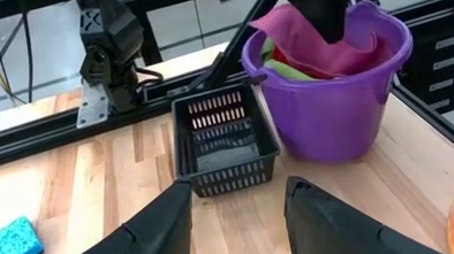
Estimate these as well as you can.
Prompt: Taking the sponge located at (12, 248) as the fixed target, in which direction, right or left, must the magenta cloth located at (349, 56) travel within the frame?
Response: left

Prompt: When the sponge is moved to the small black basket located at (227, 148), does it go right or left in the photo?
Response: right

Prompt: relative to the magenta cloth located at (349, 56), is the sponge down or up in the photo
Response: down

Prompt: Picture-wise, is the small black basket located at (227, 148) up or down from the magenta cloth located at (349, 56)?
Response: down

